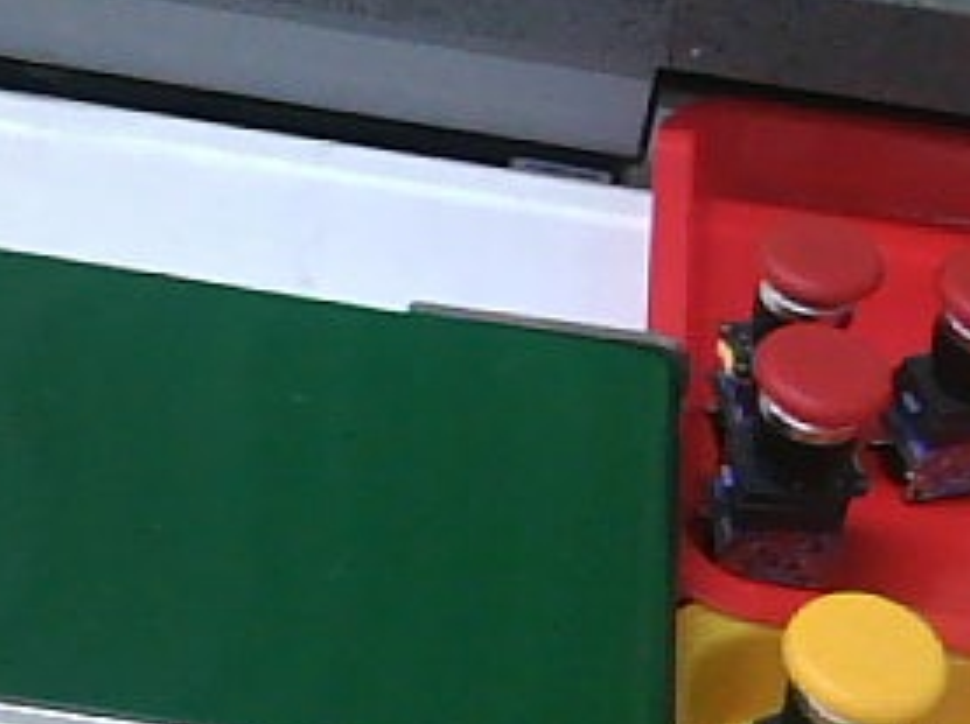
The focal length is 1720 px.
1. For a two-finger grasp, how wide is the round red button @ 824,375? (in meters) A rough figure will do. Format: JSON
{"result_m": 0.04}
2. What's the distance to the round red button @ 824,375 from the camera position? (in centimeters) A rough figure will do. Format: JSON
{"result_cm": 46}
